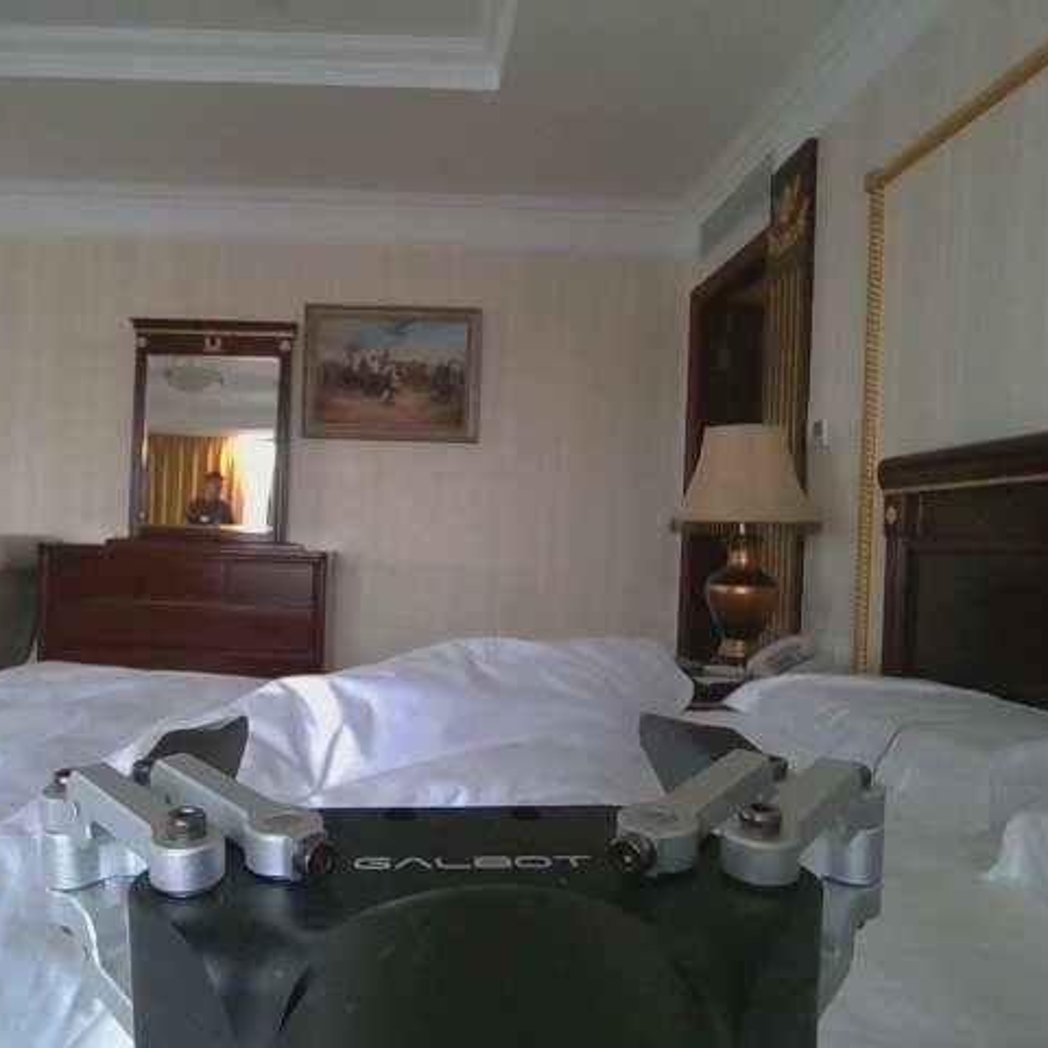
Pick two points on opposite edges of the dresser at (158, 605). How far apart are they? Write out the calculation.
Real size ≈ 115.2 cm
Endpoints: (39, 600), (325, 612)
Apparent size = √((325 − 39)² + (612 − 600)²) = 286 px
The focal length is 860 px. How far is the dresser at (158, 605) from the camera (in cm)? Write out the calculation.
Depth = focal length × real size ÷ apparent size = 860 × 115.2 ÷ 286 = 346.4 cm
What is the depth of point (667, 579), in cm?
387.7
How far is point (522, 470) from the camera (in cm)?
388.6
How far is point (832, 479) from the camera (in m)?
2.513
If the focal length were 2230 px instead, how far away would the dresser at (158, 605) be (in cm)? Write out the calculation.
Depth = focal length × real size ÷ apparent size = 2230 × 115.2 ÷ 286 = 898.2 cm
